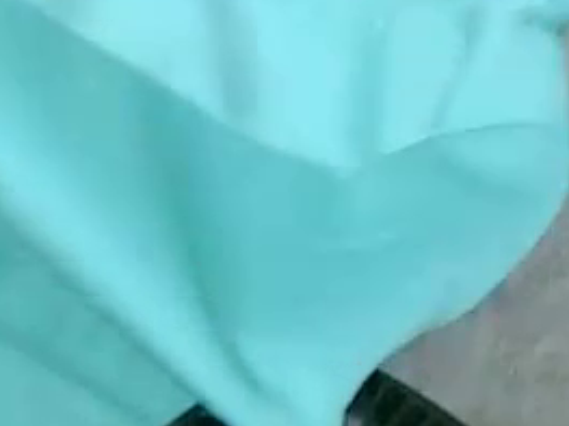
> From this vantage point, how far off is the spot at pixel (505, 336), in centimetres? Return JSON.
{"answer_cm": 30.1}
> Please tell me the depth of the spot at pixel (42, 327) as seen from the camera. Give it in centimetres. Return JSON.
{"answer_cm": 24.3}
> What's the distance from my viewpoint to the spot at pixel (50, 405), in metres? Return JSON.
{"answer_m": 0.242}
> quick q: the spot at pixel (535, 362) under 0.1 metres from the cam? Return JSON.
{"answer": false}
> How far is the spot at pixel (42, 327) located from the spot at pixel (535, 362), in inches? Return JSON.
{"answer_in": 6.0}
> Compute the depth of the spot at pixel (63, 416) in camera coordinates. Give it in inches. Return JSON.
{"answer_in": 9.6}
